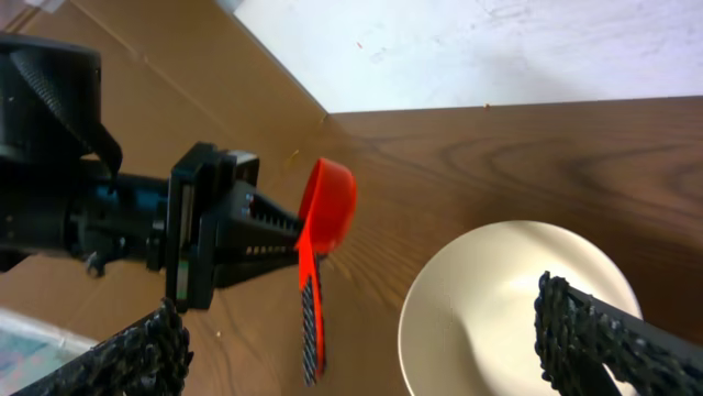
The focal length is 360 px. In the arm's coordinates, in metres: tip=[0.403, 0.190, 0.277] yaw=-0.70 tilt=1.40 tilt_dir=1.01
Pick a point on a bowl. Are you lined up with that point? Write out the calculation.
Bowl: at (467, 337)
Where the gripper would land, going straight down: below the image
Error right in the image ≈ -0.045 m
Error up in the image ≈ 0.127 m
Image right, in the arm's axes = (cos(yaw), sin(yaw)) = (cos(-0.70), sin(-0.70)) = (0.765, -0.644)
Image up, in the arm's axes = (-sin(yaw), cos(yaw)) = (0.644, 0.765)
Move = error right * image right + error up * image up = -0.045 * (0.765, -0.644) + 0.127 * (0.644, 0.765) = (0.047, 0.126) m
Target = tip + move = (0.403, 0.190) + (0.047, 0.126) = (0.450, 0.316) m
Length of the move = sqrt(0.047^2 + 0.126^2) = 0.134 m
Lined up (within 0.02 m)? 0.134 >= 0.02, so no
